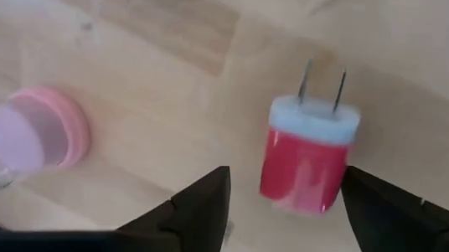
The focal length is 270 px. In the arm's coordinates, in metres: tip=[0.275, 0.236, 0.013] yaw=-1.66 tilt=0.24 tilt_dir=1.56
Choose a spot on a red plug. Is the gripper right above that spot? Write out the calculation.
Red plug: at (309, 163)
Where the gripper would land: (285, 176)
Gap right in the picture ≈ 0.010 m
Gap up in the picture ≈ 0.013 m
Picture right, in the arm's axes = (cos(yaw), sin(yaw)) = (cos(-1.66), sin(-1.66)) = (-0.089, -0.996)
Picture up, in the arm's axes = (-sin(yaw), cos(yaw)) = (0.996, -0.089)
Move = gap right × picture right + gap up × picture up = 0.010 × (-0.089, -0.996) + 0.013 × (0.996, -0.089) = (0.012, -0.011) m
Target = tip + move = (0.275, 0.236) + (0.012, -0.011) = (0.287, 0.225) m
Length of the move = √(0.012² + (-0.011)²) = 0.016 m
Lined up (within 0.02 m)? 0.016 < 0.02, so yes
